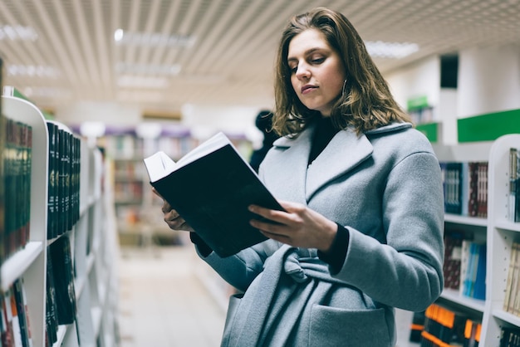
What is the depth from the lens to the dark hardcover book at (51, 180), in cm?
147.9
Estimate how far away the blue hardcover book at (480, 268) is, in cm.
261.5
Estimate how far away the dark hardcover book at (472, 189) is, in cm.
268.4
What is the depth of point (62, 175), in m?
1.618
